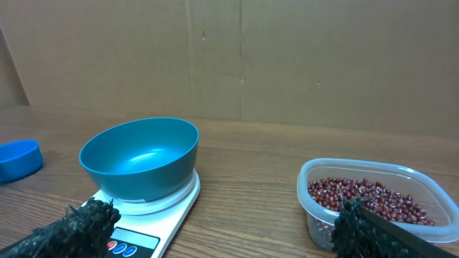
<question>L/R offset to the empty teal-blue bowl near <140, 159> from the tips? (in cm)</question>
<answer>15.4 centimetres to the left.</answer>
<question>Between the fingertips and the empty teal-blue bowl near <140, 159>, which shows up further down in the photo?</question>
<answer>The fingertips.</answer>
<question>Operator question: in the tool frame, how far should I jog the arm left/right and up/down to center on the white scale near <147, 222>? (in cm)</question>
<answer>10.6 centimetres to the left, 16.8 centimetres down.</answer>
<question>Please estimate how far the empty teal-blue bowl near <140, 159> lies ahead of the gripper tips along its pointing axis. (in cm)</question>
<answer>27.4 centimetres.</answer>
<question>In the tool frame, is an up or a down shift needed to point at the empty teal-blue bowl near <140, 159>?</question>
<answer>Down.</answer>
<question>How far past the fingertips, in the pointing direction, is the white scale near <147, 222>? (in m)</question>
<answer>0.152 metres.</answer>
